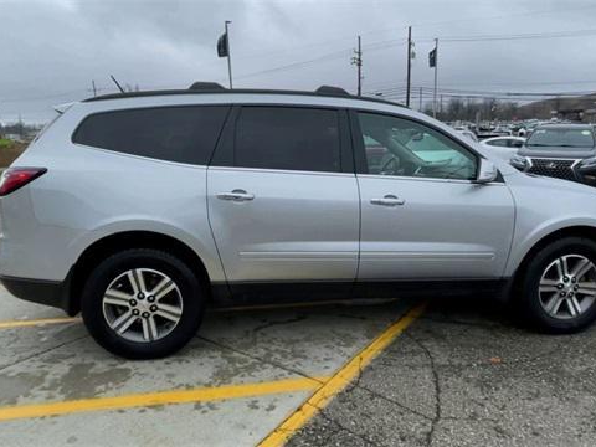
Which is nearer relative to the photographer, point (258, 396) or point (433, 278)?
point (258, 396)

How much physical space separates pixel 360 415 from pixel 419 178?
1677 mm

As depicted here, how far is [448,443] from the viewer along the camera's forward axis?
239 centimetres

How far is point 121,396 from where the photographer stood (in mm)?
2866

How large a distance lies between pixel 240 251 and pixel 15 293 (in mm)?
1547

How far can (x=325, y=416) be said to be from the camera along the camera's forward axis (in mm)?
2631

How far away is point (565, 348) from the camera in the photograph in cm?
337

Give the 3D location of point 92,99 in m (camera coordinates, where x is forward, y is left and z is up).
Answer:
(3.39, 1.46, 0.88)

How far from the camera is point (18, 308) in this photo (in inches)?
171

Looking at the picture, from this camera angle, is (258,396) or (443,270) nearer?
(258,396)

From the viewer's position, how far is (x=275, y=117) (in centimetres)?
335

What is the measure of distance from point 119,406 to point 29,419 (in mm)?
472

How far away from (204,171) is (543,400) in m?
2.55

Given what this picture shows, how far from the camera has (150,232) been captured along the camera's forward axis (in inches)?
124

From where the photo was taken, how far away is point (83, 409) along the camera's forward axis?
108 inches

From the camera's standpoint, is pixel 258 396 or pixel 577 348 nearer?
pixel 258 396

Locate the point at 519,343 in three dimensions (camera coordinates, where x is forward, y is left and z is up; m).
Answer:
(3.46, -1.67, -0.90)

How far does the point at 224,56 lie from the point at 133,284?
62.4ft

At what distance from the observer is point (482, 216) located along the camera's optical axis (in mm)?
3343

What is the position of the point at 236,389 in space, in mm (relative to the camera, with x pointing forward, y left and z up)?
(2932, 382, -1034)

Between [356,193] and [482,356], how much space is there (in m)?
1.46
